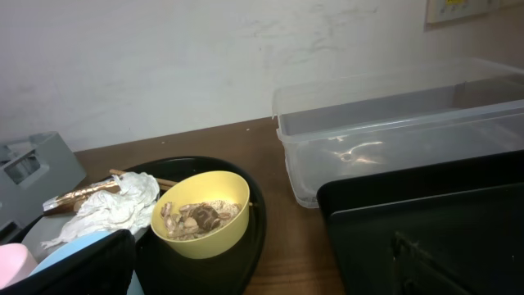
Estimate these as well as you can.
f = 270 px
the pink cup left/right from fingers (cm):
left by 21.1
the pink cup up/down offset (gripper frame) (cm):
down by 11.7
